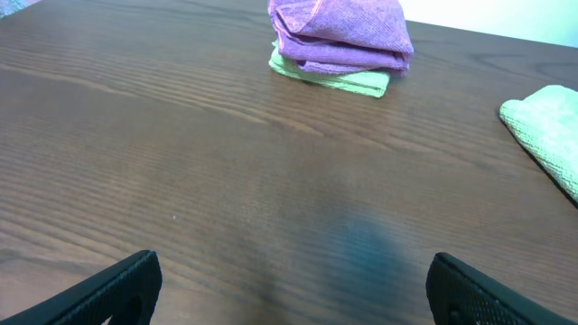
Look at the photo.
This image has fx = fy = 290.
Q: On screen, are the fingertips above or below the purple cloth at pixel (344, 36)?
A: below
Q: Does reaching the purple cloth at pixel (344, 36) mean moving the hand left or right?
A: right
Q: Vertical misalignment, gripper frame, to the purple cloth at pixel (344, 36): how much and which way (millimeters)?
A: 56 millimeters up
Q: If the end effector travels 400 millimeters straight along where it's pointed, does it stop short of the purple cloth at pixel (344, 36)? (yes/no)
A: no
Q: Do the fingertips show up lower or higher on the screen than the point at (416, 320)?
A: higher
